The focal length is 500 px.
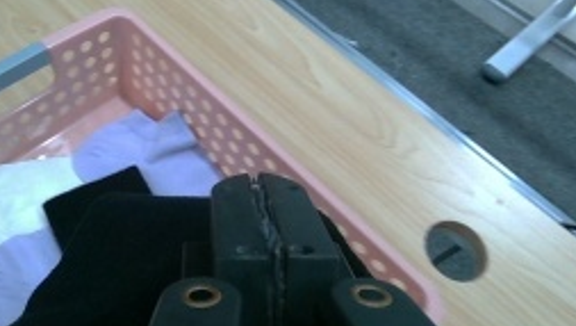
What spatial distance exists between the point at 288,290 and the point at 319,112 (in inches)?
14.39

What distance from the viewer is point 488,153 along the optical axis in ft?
4.162

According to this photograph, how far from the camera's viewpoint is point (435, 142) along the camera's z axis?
1.472 feet

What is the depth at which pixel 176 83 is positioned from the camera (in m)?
0.345

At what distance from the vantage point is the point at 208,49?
1.469 feet

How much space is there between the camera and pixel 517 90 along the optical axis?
1396mm

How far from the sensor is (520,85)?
1.407m

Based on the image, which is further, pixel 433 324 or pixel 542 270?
pixel 542 270

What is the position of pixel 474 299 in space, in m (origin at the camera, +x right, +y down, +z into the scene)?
(0.134, 0.100, 0.381)

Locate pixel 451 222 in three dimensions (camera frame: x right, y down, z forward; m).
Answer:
(0.126, 0.047, 0.411)

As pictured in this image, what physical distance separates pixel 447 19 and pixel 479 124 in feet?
1.159

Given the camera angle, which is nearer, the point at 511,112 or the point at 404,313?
the point at 404,313

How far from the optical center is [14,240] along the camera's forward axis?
1.012ft

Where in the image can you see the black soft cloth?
(105, 279)

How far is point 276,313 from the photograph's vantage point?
3.21 inches

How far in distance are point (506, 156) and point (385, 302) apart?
51.30 inches

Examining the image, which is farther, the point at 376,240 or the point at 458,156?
the point at 458,156
